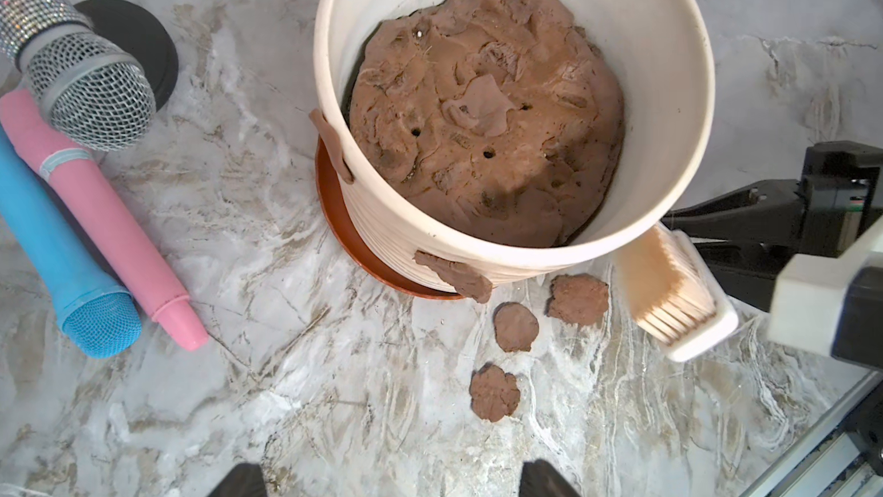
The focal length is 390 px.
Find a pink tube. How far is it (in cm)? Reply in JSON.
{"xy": [64, 165], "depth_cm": 29.9}
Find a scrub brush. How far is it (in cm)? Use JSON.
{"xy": [682, 310], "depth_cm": 19.3}
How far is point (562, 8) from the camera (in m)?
0.252
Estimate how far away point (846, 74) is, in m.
0.410
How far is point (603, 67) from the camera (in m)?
0.251
